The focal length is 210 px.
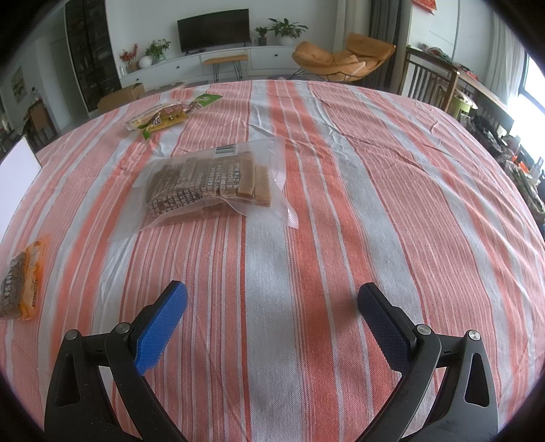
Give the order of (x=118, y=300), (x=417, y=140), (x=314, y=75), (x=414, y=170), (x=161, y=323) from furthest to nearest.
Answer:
1. (x=314, y=75)
2. (x=417, y=140)
3. (x=414, y=170)
4. (x=118, y=300)
5. (x=161, y=323)

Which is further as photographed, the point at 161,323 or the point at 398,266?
the point at 398,266

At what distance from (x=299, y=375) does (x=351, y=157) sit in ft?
0.558

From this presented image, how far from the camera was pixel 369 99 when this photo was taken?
0.928 ft

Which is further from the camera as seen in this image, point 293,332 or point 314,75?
point 314,75

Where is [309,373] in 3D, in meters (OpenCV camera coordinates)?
(0.018, 0.068, 0.080)

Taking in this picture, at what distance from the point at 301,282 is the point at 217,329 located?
0.162 ft

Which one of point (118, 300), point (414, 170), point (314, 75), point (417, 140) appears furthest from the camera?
point (314, 75)

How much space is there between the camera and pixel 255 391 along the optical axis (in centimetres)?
7.4

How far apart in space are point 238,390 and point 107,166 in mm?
249

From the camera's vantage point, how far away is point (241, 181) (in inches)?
5.38

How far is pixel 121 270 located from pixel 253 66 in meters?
2.406

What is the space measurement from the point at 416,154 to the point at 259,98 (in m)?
0.216

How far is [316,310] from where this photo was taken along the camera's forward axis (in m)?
0.098

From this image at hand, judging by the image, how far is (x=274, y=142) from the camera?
18.4 cm

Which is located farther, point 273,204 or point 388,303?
point 273,204

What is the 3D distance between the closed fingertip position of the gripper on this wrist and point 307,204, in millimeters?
57

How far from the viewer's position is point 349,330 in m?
0.091

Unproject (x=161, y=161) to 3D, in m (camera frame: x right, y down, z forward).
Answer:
(-0.102, -0.061, 0.172)

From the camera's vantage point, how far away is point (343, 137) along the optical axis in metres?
0.194

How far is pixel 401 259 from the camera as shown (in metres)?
0.113

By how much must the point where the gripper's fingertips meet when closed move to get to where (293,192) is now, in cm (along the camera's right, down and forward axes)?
(1.4, -6.0, 1.6)

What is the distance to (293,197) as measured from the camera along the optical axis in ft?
0.469

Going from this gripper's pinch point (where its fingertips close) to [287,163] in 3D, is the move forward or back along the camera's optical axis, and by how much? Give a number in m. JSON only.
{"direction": "forward", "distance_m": 0.036}

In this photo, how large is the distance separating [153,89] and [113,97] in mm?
507

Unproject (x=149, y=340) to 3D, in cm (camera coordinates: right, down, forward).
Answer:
(-4.6, 4.3, 6.1)

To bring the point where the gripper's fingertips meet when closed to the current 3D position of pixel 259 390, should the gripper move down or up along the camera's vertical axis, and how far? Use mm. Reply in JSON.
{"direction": "down", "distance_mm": 39}
